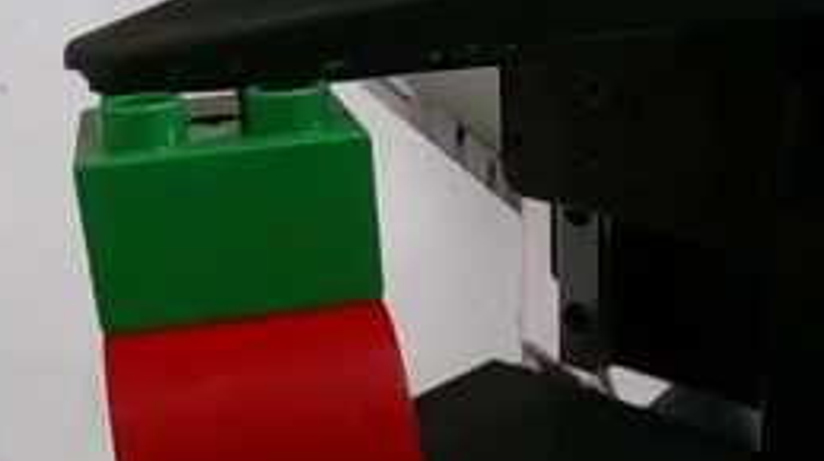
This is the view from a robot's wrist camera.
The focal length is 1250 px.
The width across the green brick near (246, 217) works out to 2.0cm.
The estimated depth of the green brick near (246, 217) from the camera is 13.1cm.
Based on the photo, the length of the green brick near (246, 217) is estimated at 3.0cm.
